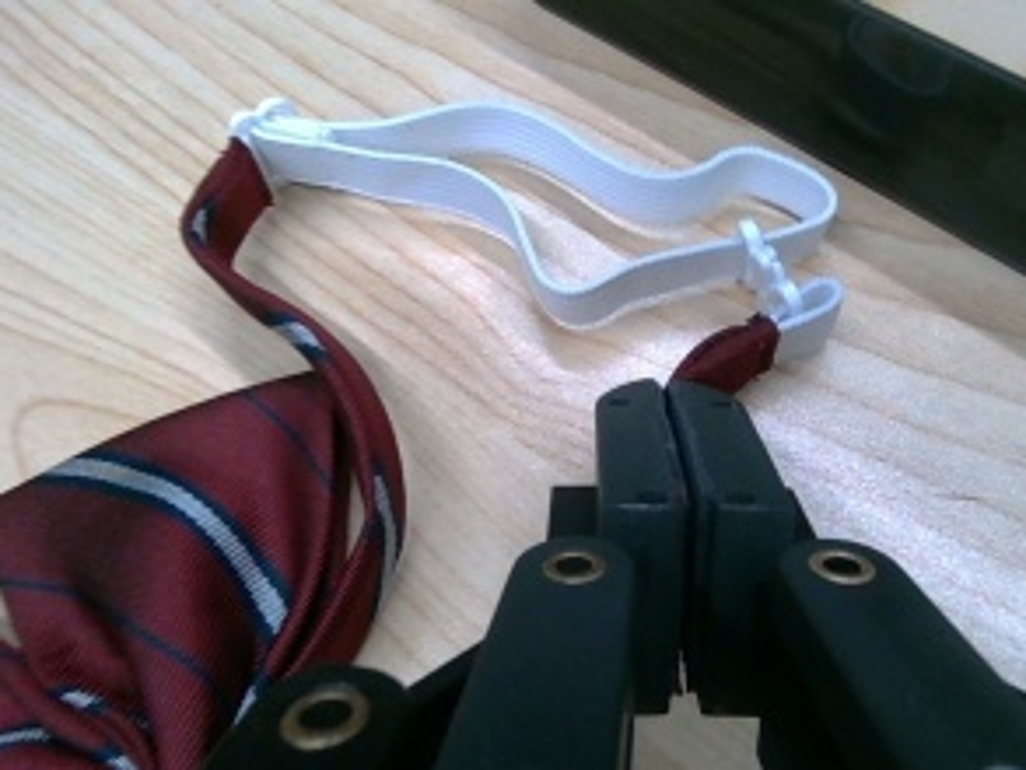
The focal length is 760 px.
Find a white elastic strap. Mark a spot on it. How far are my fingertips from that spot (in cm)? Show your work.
Where the fingertips would meet: pixel (661, 464), depth: about 11.2 cm
White elastic strap: pixel (386, 159), depth: about 13.1 cm
Ahead = object depth - fingertip depth = 13.1 - 11.2 = 1.9 cm
Right of the fingertips: about -4.6 cm
Down from the fingertips: about -5.2 cm
Straight-line distance = sqrt(ahead^2 + right^2 + down^2) = sqrt(1.9^2 + (-4.6)^2 + (-5.2)^2) = 7.2 cm
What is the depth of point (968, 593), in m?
0.105
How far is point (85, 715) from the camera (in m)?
0.086
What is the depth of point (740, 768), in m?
0.098
